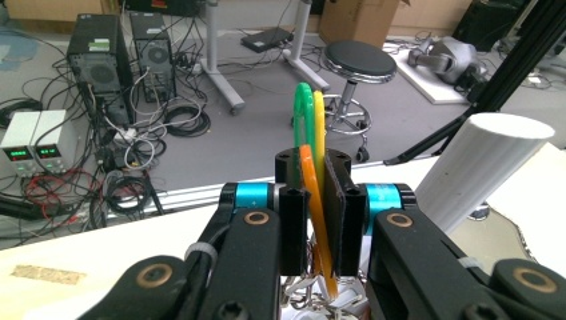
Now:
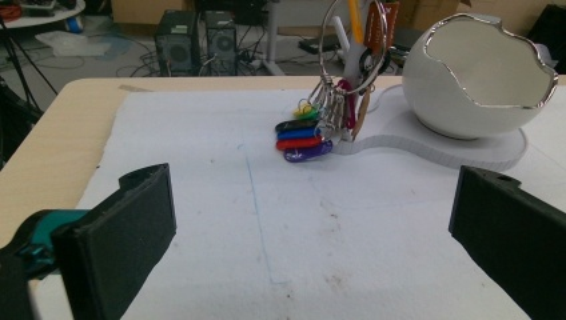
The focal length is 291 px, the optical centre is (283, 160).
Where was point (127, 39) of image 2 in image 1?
[32, 38]
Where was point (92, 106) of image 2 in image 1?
out of view
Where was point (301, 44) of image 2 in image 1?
[243, 41]
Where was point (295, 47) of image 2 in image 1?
[237, 44]
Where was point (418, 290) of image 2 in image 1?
out of view
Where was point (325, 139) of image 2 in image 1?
out of view
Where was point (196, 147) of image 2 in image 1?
out of view
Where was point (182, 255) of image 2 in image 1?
out of view
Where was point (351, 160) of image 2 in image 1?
out of view
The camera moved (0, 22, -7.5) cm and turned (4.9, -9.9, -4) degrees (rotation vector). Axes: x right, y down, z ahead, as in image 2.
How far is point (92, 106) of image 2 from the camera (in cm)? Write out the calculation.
Match in image 1: out of view, so can't triangulate
Depth by eye: about 35.5 cm
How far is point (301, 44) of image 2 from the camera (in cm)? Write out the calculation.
Match in image 1: (243, 41)
Lens distortion: small
Corrected for the turn = (243, 41) rotated by (-4.9, 9.9, 4) degrees = (301, 69)
Parallax in y = 69 - 44 = 25 px
Pixels from centre = 69 - 160 = -91 px
Depth = (focal length * move down - pixels from centre * move ahead) / parallax = (291 * 22 - (-91) * (-7.5)) / 25 = (6402 - 682.5) / 25 = 5719.5 / 25 = 228.8 cm
